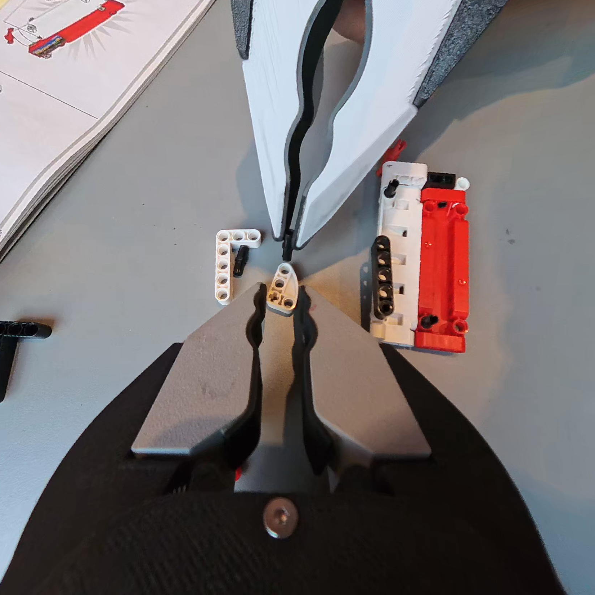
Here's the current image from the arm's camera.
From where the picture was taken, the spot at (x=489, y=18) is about 9 centimeters away.
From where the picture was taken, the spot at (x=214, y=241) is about 16 centimeters away.
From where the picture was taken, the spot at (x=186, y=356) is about 9 centimeters away.
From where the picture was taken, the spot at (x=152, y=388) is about 8 centimeters away.
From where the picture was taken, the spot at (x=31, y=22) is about 20 centimeters away.
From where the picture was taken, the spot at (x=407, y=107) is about 10 centimeters away.
